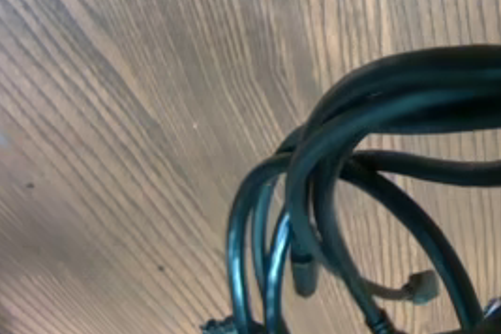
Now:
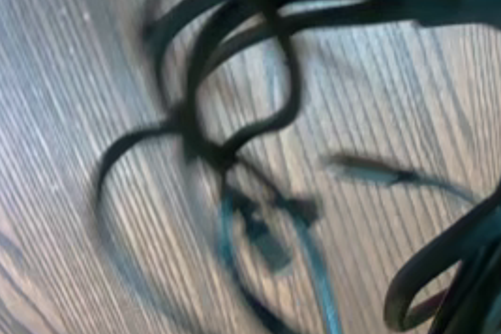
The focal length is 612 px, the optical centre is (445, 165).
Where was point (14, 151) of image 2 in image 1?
out of view
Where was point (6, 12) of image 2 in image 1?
out of view
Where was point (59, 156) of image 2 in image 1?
out of view
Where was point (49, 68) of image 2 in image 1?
out of view
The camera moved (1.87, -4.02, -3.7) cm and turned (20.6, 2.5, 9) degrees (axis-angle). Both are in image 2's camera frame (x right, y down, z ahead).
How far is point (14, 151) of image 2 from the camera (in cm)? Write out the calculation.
Match in image 1: out of view, so can't triangulate
Depth ≈ 32.6 cm
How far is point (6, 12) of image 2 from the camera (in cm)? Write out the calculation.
Match in image 1: out of view, so can't triangulate
Depth ≈ 30.0 cm
